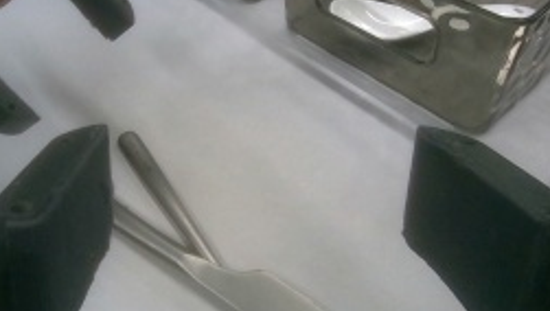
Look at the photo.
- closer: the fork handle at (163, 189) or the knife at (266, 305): knife
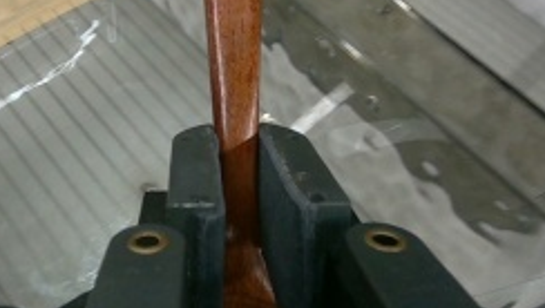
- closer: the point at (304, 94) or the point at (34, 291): point at (34, 291)
